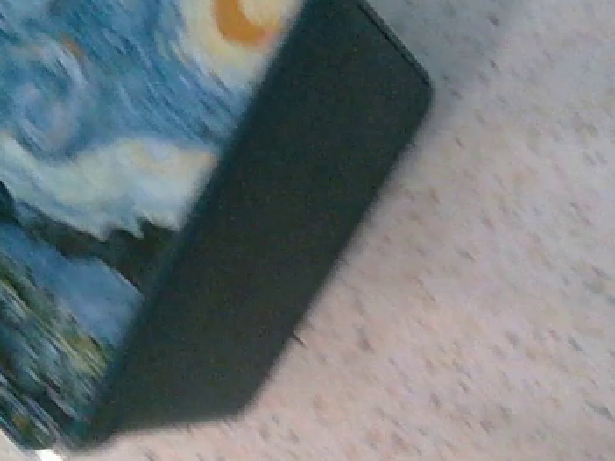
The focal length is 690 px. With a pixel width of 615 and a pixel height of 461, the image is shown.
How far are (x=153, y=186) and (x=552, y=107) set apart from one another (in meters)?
0.106

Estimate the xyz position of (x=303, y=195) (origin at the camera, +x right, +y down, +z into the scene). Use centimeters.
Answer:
(-0.1, -0.8, 16.6)

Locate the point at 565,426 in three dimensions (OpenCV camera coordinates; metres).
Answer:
(0.065, 0.050, 0.168)

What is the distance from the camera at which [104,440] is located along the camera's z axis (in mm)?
153

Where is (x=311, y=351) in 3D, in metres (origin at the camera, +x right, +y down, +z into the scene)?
(0.001, 0.036, 0.204)

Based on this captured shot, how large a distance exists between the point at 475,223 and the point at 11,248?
118mm

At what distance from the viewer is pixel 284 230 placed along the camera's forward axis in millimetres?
167

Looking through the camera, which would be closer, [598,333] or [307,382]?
[598,333]

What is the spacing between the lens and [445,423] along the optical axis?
0.597ft

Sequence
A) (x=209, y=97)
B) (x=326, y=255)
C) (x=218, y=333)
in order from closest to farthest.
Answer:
(x=209, y=97) < (x=218, y=333) < (x=326, y=255)

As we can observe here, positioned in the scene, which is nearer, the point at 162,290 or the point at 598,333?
the point at 162,290

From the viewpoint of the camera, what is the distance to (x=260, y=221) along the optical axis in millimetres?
156

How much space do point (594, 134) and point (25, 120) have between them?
5.49 inches

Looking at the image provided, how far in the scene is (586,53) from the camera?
181 millimetres

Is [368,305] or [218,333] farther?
[368,305]

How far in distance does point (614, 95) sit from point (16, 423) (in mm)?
165

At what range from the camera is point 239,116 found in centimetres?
13.6

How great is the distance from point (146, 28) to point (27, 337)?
73mm

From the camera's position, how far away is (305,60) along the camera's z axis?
0.452 ft

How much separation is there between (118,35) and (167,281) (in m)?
0.055

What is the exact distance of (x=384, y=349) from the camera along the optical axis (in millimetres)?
193

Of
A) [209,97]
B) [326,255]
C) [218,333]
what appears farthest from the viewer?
[326,255]

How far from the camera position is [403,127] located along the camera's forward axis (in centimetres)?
18.9
